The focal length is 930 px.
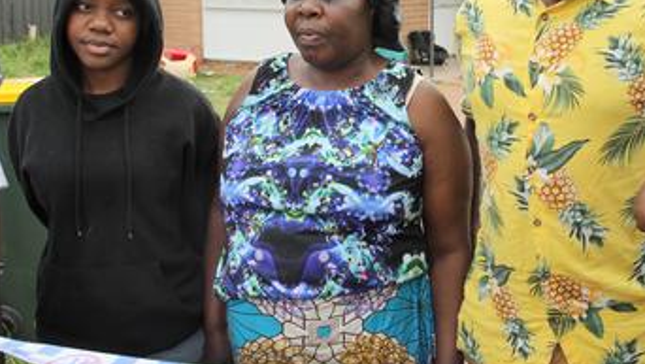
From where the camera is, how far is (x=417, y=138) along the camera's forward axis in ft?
8.00

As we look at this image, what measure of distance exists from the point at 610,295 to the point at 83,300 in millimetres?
1397

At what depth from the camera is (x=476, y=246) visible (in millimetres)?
2510

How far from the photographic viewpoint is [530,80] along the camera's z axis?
2270 mm

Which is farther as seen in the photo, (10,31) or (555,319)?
(10,31)

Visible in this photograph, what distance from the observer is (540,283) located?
229 centimetres

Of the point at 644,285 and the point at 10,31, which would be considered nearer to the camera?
the point at 644,285

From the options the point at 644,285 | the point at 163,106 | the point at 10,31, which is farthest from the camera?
the point at 10,31

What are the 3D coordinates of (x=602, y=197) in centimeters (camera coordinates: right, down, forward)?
(67, 4, 221)

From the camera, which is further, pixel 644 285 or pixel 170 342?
pixel 170 342

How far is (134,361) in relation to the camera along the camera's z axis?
7.88ft

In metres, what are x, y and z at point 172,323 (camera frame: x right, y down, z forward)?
(-0.41, 0.39, 2.63)

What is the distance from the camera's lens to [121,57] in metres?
2.63

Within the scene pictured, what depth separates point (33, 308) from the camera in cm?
461

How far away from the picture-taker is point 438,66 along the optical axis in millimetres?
16590

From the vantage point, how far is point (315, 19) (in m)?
2.45

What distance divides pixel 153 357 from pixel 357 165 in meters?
0.81

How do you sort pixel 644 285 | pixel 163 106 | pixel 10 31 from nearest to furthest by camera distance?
pixel 644 285, pixel 163 106, pixel 10 31

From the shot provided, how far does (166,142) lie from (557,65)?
3.57 ft

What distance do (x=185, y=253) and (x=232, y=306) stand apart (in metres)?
0.25

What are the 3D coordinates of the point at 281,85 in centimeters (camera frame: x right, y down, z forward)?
(-11, -27, 258)

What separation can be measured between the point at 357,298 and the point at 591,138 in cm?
71

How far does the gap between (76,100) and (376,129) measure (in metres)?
0.86
